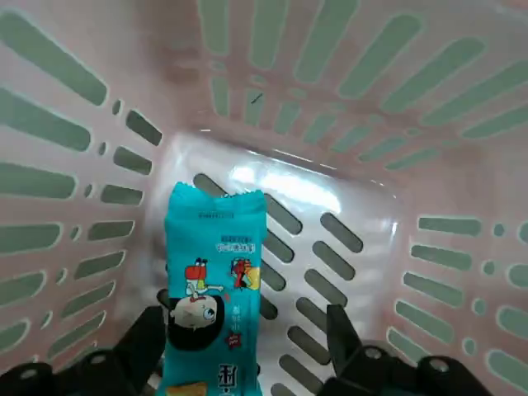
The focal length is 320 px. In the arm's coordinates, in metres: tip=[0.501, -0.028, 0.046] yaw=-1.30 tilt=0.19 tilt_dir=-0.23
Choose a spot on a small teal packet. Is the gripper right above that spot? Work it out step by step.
Small teal packet: at (214, 288)
Spot straight below the gripper: (247, 307)
Offset right in the image ≈ -0.017 m
Offset up in the image ≈ 0.011 m
Image right, in the arm's axes = (cos(yaw), sin(yaw)) = (cos(-1.30), sin(-1.30)) = (0.267, -0.964)
Image up, in the arm's axes = (-sin(yaw), cos(yaw)) = (0.964, 0.267)
Move = offset right × image right + offset up × image up = -0.017 × (0.267, -0.964) + 0.011 × (0.964, 0.267) = (0.006, 0.019) m
New position = tip + move = (0.501, -0.028) + (0.006, 0.019) = (0.507, -0.009) m
Distance to move = √(0.006² + 0.019²) = 0.01992 m
Lined up (within 0.02 m)? 0.01992 < 0.02, so yes
